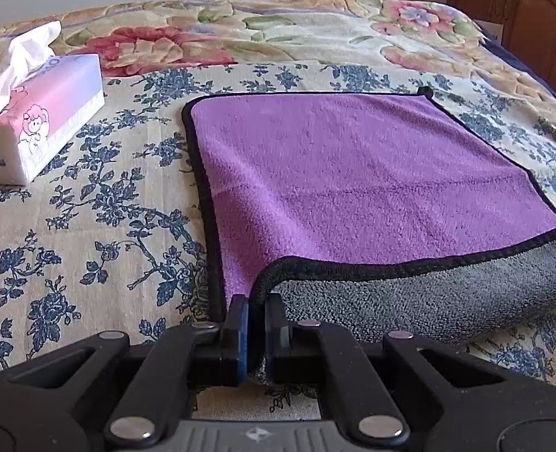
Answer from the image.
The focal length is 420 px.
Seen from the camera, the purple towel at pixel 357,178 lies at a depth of 28 centimetres.
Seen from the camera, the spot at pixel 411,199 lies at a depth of 26 centimetres.
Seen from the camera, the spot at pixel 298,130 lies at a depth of 33 centimetres.
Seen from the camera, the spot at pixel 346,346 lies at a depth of 9 centimetres.
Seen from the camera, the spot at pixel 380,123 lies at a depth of 35 centimetres.
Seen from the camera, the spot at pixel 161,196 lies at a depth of 25 centimetres.
